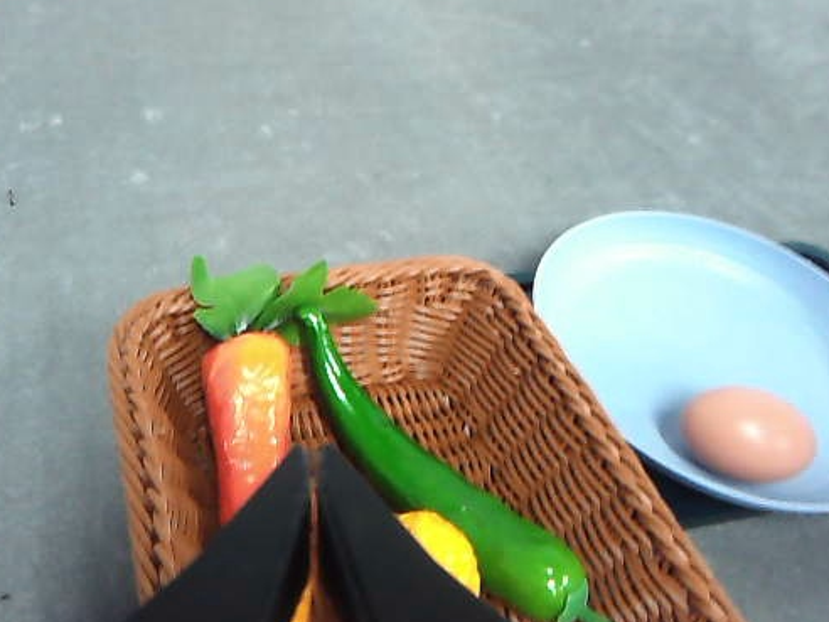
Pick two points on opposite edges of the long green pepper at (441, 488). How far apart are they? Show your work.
Real span ≈ 14.7 cm
Edges: (311, 364), (580, 621)
Apparent span = sqrt((580 - 311)^2 + (621 - 364)^2) = 372 px
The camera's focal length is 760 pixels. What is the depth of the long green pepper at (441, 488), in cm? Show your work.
Depth = focal length * real span / apparent span = 760 * 14.7 / 372 = 30.0 cm
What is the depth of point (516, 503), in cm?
34.4
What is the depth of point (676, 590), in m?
0.281
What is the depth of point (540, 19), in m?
0.742
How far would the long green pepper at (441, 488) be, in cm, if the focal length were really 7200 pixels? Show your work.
Depth = focal length * real span / apparent span = 7200 * 14.7 / 372 = 284.5 cm
